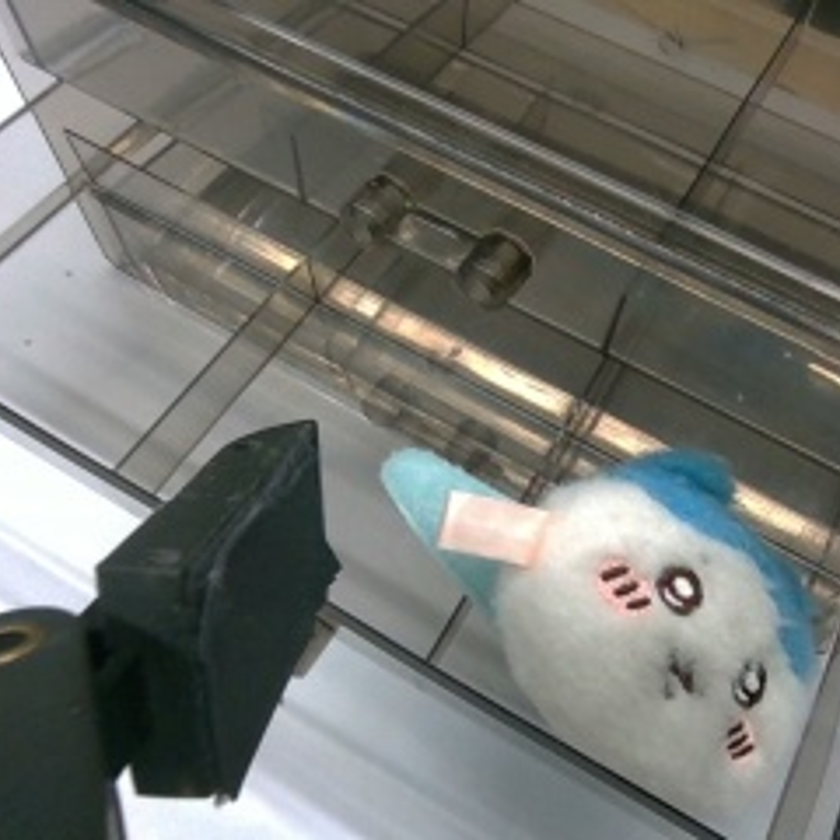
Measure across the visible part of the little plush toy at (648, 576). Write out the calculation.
Real size ≈ 4.7 cm
Edge pixels: (512, 668), (735, 518)
Size in the image = √((735 - 512)² + (668 - 518)²) = 269 px
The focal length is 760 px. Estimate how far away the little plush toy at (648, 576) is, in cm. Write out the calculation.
Distance = focal length · real size / size in the image = 760 · 4.7 / 269 = 13.3 cm
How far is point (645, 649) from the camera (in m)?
0.123
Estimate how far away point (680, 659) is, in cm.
12.4
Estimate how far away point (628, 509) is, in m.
0.130
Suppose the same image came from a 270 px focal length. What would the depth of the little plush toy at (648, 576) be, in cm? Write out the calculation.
Distance = focal length · real size / size in the image = 270 · 4.7 / 269 = 4.7 cm
